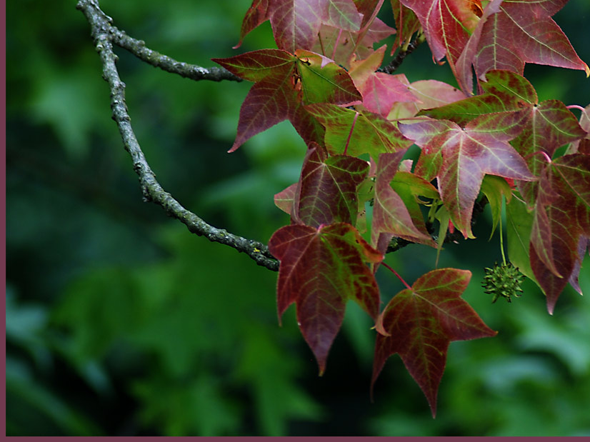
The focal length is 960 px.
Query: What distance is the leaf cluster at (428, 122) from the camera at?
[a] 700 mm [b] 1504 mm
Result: a
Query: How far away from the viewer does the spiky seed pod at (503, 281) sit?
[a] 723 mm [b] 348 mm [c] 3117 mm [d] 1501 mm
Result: a
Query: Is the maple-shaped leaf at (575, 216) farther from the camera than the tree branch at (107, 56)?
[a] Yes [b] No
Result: b
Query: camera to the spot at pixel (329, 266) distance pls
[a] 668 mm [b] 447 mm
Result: a
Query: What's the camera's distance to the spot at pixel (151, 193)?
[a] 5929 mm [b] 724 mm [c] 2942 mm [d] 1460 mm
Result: b
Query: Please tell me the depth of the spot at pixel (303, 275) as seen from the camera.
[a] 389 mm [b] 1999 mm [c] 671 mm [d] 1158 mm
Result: c
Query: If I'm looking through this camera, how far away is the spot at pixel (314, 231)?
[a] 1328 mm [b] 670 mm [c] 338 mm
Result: b
